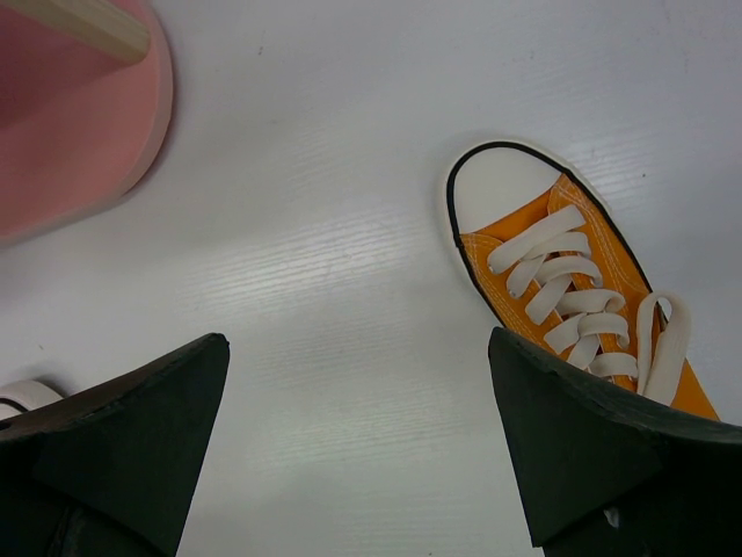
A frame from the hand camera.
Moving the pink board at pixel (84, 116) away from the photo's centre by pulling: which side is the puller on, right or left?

Left.

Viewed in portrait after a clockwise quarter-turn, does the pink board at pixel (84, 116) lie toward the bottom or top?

Top.

